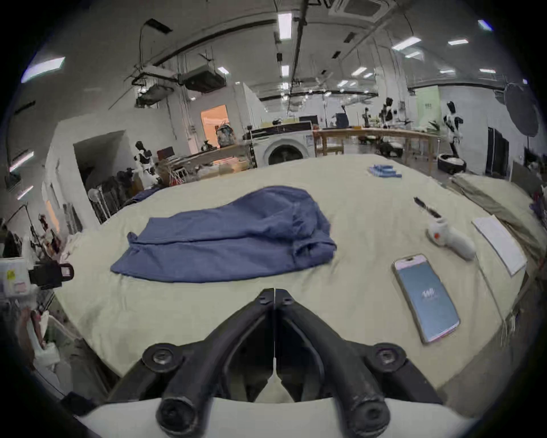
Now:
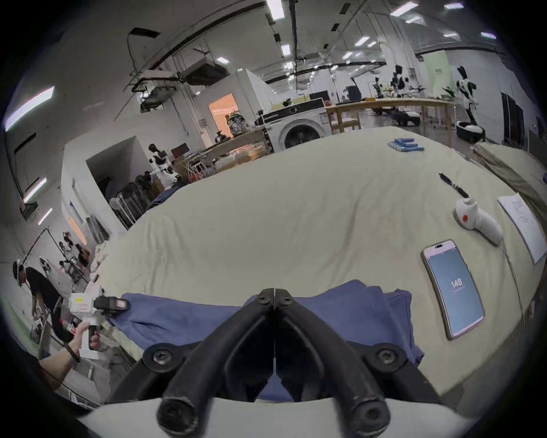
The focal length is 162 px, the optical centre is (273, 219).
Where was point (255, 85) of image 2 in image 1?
[249, 100]
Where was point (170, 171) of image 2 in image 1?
[152, 172]
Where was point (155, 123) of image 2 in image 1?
[146, 121]
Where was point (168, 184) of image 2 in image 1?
[148, 185]
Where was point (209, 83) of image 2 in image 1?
[206, 91]
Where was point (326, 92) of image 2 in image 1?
[315, 117]
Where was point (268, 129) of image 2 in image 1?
[254, 144]
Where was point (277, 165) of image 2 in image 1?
[260, 179]
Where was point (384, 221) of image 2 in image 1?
[357, 236]
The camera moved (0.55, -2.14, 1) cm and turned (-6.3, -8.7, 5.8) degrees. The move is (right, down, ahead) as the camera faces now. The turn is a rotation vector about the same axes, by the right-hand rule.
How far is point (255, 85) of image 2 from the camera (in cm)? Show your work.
Same point in image 1: (249, 100)
Lens distortion: too large to triangulate
Depth by eye ≈ 511.7 cm
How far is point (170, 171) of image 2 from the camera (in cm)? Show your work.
Same point in image 1: (152, 172)
Lens distortion: too large to triangulate
Depth by eye ≈ 352.1 cm
